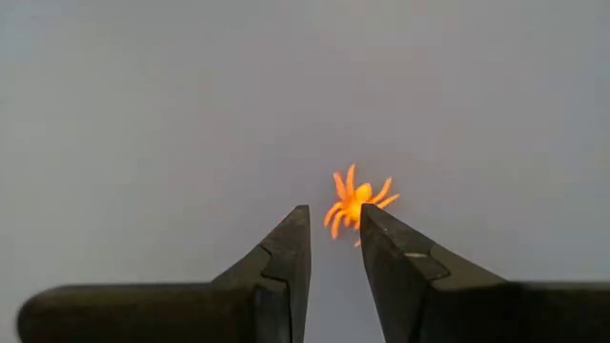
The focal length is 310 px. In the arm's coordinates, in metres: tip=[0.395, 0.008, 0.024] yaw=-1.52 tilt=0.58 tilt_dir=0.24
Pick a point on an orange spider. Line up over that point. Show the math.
Orange spider: at (353, 198)
Where the gripper would land: (334, 225)
Error right in the image ≈ 0.008 m
Error up in the image ≈ 0.011 m
Image right, in the arm's axes = (cos(yaw), sin(yaw)) = (cos(-1.52), sin(-1.52)) = (0.051, -0.999)
Image up, in the arm's axes = (-sin(yaw), cos(yaw)) = (0.999, 0.051)
Move = error right · image right + error up · image up = 0.008 · (0.051, -0.999) + 0.011 · (0.999, 0.051) = (0.011, -0.007) m
Target = tip + move = (0.395, 0.008) + (0.011, -0.007) = (0.406, 0.001) m
Distance to move = √(0.011² + (-0.007)²) = 0.013 m
Lined up already (within 0.02 m)? 0.013 < 0.02, so yes
